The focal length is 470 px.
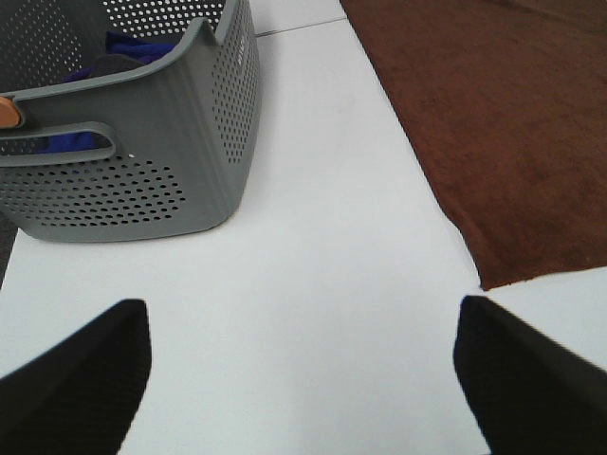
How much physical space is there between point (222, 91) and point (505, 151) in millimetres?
291

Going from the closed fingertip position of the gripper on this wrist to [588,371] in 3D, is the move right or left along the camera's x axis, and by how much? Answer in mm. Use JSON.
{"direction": "right", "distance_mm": 51}

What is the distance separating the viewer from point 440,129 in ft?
1.695

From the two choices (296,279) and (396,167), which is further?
(396,167)

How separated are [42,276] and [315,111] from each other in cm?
34.4

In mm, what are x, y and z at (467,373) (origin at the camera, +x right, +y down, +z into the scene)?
(40, 40, 114)

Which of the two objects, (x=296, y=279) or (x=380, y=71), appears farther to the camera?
(x=380, y=71)

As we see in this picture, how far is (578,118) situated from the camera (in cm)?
49.9

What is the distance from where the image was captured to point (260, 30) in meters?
0.706

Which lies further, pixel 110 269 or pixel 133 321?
pixel 110 269

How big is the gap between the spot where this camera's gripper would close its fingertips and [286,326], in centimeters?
27.9

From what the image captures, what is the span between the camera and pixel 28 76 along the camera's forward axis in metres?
0.511

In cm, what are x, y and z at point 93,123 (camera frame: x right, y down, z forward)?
(-15.1, -6.0, 34.1)

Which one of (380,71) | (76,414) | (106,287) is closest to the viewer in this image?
(76,414)

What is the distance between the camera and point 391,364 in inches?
14.17

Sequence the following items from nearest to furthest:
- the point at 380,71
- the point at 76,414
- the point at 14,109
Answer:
the point at 76,414 < the point at 14,109 < the point at 380,71

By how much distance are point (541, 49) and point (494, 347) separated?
593 mm

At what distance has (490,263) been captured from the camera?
1.324ft

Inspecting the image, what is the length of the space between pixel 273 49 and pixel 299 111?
0.149 m

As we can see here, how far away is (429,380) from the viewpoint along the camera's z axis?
1.144 ft

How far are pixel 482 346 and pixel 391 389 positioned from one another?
0.869 feet

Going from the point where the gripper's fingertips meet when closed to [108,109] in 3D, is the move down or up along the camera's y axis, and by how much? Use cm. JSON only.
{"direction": "up", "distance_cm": 10.1}

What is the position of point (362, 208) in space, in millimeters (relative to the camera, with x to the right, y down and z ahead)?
(60, 1, 462)

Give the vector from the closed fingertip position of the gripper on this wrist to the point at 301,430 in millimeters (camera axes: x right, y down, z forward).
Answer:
(0, 129, 217)

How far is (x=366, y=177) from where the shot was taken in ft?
1.603

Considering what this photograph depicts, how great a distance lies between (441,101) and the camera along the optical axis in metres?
0.547

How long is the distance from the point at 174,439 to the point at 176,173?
8.05 inches
